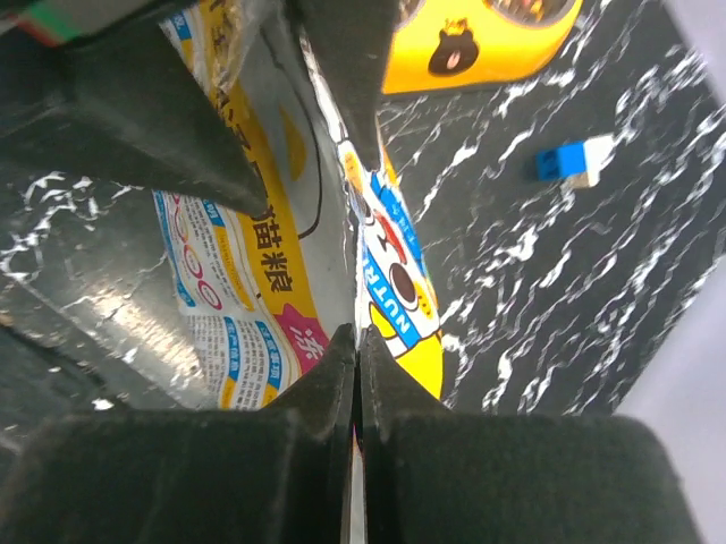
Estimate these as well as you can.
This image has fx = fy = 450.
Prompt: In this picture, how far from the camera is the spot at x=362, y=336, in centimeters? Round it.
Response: 13 cm

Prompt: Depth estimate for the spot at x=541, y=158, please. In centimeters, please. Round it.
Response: 49 cm

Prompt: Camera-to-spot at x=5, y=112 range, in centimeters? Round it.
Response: 8 cm

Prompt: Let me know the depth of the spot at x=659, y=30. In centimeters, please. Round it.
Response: 54 cm

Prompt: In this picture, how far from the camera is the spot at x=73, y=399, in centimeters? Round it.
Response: 36 cm

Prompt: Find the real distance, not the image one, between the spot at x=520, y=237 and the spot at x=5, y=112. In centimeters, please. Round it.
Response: 48 cm

